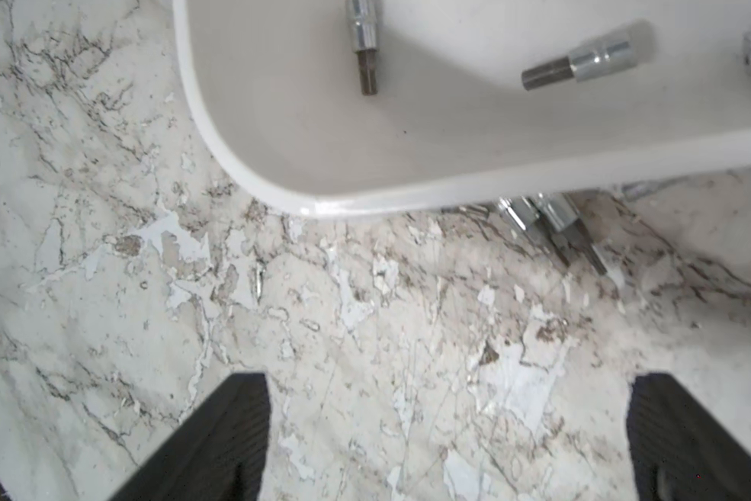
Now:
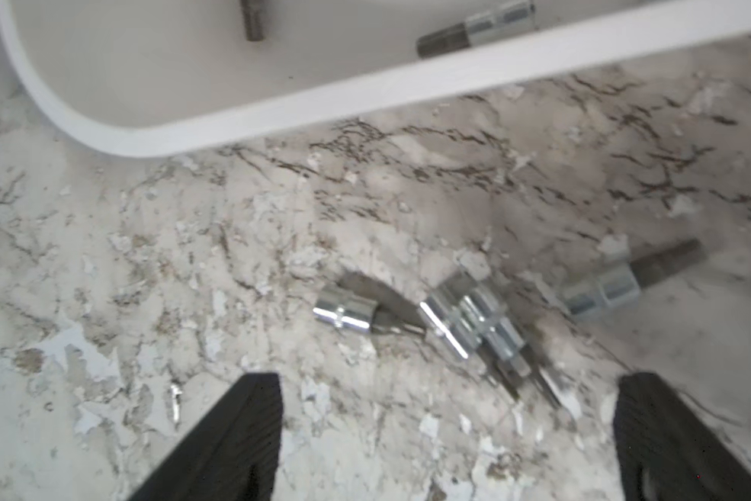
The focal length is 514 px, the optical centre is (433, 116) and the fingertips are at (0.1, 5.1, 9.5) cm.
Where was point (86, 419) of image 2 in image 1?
[177, 295]
